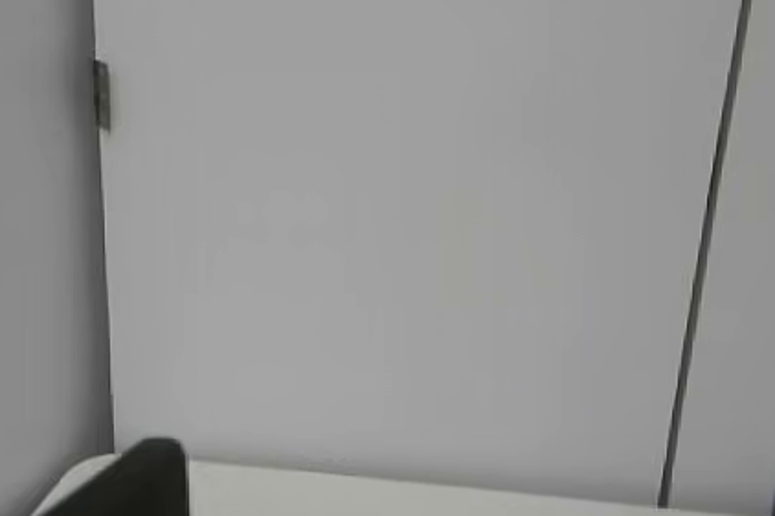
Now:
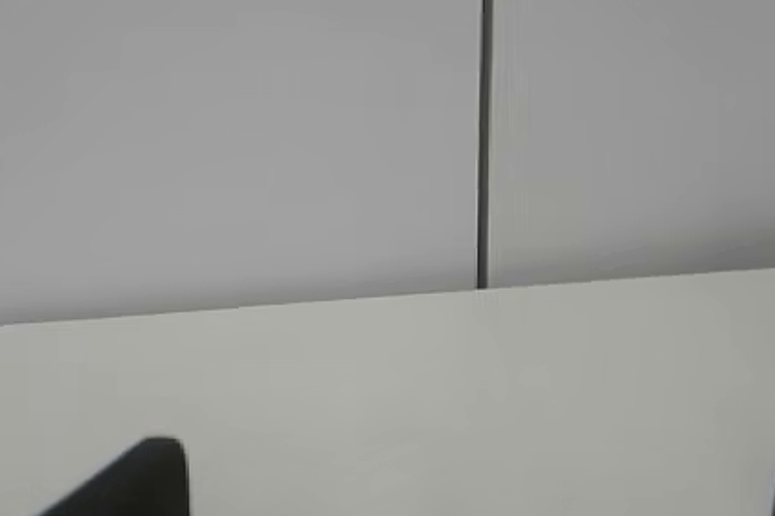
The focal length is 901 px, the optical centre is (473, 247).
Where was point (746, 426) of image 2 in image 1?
out of view
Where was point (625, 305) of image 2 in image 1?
out of view
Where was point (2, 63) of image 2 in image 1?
[321, 257]
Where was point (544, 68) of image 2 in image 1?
[745, 313]
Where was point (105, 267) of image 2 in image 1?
[357, 420]
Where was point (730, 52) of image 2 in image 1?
out of view
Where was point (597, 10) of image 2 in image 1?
out of view
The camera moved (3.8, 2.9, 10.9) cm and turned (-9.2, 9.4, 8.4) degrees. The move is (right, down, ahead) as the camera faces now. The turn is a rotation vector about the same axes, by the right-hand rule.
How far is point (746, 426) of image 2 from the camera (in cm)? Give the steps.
Same point in image 1: out of view, so can't triangulate
Estimated depth ≈ 45.2 cm
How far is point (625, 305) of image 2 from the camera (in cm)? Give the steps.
Same point in image 1: out of view, so can't triangulate
Estimated depth ≈ 55.0 cm
